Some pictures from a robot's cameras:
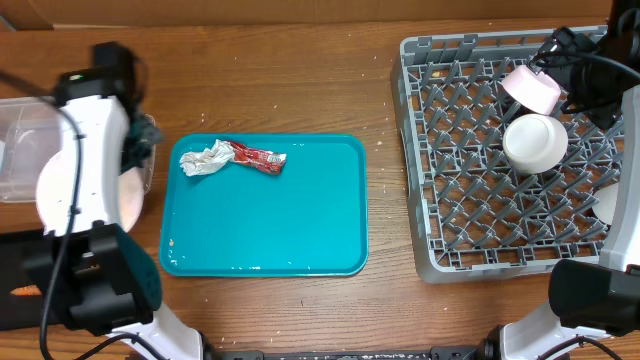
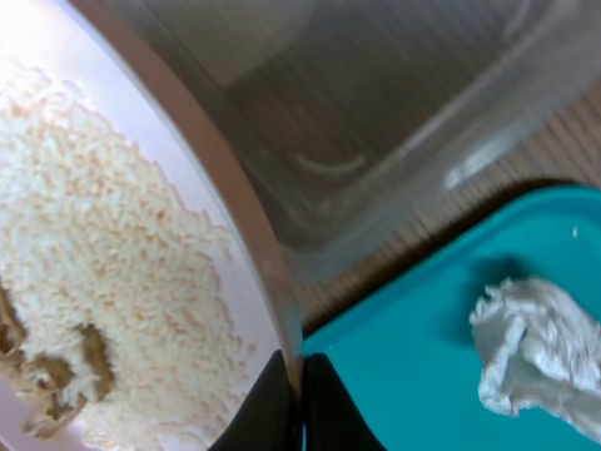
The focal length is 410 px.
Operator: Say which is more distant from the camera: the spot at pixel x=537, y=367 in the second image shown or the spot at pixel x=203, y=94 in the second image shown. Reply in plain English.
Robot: I think the spot at pixel x=203, y=94 in the second image shown.
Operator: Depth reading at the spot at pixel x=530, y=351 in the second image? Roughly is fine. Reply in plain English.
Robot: The depth is 18 cm.
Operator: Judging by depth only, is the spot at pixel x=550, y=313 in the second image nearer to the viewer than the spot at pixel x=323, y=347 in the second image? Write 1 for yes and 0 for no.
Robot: 1
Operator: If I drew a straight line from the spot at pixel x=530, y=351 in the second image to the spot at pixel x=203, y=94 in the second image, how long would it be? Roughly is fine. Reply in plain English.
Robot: About 22 cm.
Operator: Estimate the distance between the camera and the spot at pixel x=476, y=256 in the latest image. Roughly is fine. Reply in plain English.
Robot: Somewhere near 22 cm.
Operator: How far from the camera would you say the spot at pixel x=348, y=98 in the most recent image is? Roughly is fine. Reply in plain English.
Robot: 23 cm.
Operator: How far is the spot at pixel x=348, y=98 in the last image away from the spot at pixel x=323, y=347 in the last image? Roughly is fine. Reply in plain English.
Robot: 15 cm or so.
